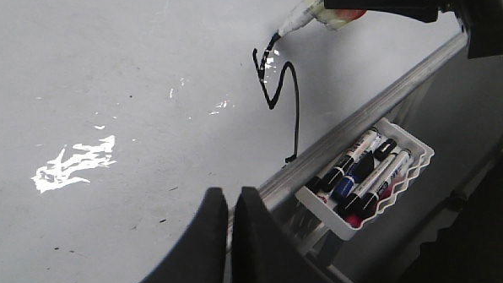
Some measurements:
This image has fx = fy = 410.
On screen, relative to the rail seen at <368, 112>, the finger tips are lower.
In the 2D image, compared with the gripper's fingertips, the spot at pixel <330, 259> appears lower.
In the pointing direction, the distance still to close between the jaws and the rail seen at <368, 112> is 25.3 cm.
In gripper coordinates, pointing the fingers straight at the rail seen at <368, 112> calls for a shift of 12.7 cm right and 7.2 cm down.
